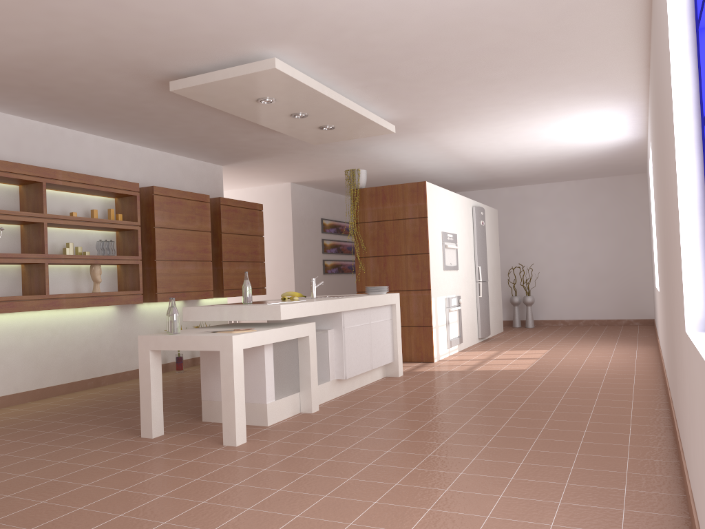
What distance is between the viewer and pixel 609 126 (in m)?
6.66

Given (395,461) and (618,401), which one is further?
(618,401)

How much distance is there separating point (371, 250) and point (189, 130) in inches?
93.4

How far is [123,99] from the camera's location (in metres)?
5.00

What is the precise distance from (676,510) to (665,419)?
158 cm

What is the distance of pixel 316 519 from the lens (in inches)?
95.1

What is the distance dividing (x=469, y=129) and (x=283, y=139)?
2.00 metres

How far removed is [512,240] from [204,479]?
8886mm

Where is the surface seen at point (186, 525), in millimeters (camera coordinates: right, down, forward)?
(-653, 1030, 2408)

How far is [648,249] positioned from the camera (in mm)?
10031

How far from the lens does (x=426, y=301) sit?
6724 millimetres

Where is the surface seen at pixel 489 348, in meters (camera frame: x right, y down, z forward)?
(1.73, 1.07, 7.73)

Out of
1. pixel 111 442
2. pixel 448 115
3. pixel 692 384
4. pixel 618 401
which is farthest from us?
pixel 448 115

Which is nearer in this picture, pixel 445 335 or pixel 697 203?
pixel 697 203

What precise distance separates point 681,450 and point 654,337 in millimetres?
5957

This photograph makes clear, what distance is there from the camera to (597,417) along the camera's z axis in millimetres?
3888

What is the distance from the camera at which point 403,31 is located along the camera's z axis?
3861 millimetres

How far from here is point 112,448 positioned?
11.9 ft

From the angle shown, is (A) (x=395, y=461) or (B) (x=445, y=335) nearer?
(A) (x=395, y=461)

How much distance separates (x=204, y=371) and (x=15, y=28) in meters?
2.42

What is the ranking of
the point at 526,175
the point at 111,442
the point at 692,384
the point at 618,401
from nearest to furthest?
the point at 692,384 → the point at 111,442 → the point at 618,401 → the point at 526,175

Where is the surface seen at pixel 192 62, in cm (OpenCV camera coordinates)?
(-111, -140, 424)

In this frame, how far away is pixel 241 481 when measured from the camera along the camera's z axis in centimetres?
293
